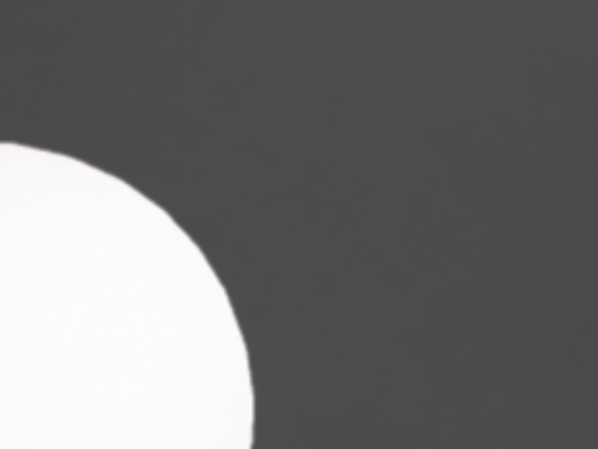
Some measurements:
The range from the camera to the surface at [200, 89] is 232 mm.
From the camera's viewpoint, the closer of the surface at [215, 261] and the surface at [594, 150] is the surface at [215, 261].
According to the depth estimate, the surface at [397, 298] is 235 mm from the camera.
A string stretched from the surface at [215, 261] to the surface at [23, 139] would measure 37 mm.
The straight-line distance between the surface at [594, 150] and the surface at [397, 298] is 61 mm.
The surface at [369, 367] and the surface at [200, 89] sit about 57 mm from each other.
